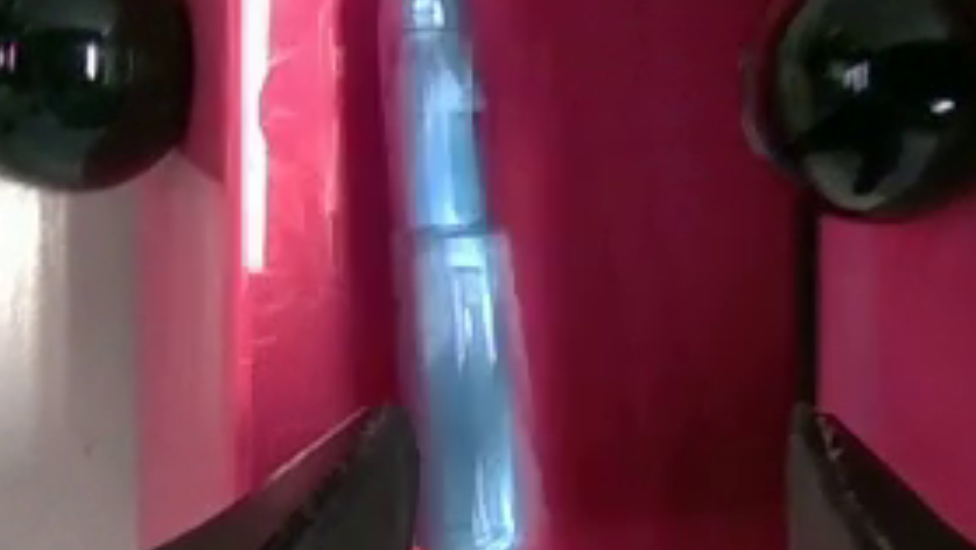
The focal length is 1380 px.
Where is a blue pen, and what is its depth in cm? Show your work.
Pixel: (463, 387)
Endpoints: (403, 270), (504, 262)
Size in the image = √((504 − 403)² + (270 − 262)²) = 101 px
Physical size ≈ 1.5 cm
Distance = focal length × physical size / size in the image = 1380 × 1.5 / 101 = 20.5 cm
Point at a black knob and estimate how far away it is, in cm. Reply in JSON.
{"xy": [61, 64], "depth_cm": 15.2}
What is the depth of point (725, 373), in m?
0.230
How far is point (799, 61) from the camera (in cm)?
14.0
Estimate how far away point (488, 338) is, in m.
0.198
